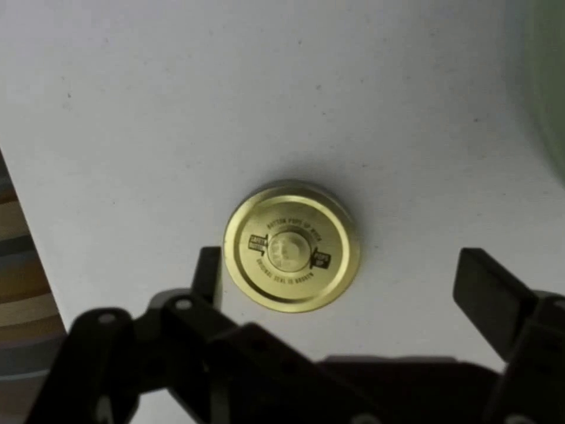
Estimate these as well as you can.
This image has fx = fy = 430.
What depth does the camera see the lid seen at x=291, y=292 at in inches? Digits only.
8.2
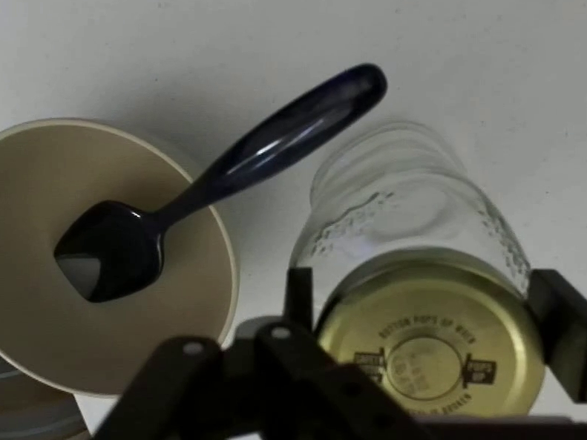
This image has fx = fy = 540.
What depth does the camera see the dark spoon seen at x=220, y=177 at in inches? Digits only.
8.3
